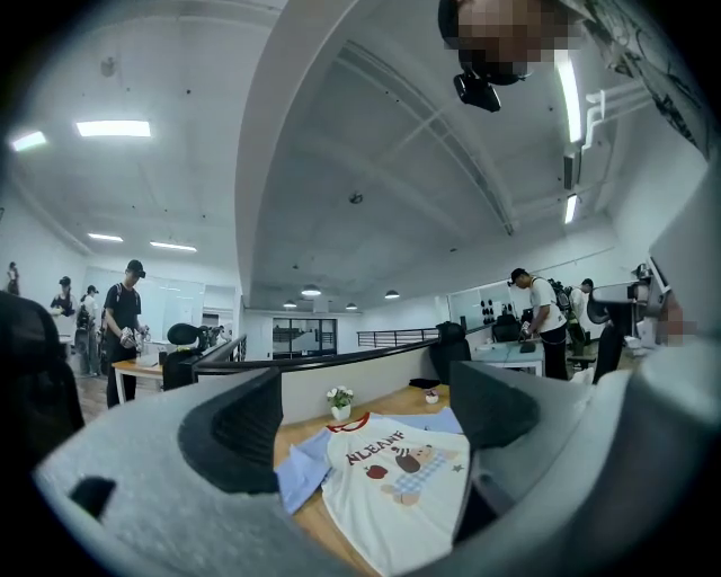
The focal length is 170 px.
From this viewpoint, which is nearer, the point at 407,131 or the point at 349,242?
the point at 407,131

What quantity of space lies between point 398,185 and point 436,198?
0.914 m

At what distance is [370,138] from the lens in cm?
189.7

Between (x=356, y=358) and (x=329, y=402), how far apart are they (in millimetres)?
260

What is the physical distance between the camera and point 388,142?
1964 millimetres

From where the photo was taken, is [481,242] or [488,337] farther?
[481,242]

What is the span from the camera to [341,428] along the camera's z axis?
0.557 metres

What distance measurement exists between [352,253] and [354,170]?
8.668 feet

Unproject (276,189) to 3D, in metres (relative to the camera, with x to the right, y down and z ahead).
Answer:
(-1.538, -1.645, 2.516)

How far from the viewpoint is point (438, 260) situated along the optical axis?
566.8 cm

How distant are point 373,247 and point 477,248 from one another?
3313 mm

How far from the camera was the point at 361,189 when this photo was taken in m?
2.803

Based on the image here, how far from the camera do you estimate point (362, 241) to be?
14.464 ft

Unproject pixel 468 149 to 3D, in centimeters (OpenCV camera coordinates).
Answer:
(141.7, -189.3, 178.0)

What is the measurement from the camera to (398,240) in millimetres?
4512

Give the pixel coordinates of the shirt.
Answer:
[398, 479]

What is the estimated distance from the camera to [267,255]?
14.169 ft

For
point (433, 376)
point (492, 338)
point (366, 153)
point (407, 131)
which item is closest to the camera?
point (433, 376)
